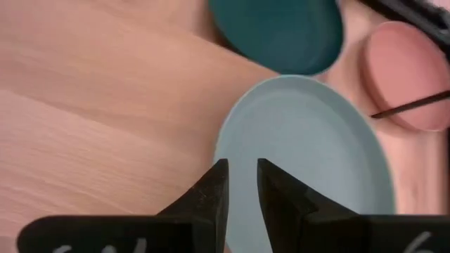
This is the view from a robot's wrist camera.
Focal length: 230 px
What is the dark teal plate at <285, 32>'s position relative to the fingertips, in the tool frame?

Move 0.073 m right, 0.068 m up and 0.241 m forward.

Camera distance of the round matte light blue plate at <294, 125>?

0.216 m, roughly.

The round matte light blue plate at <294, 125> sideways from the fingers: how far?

It's 0.056 m right.

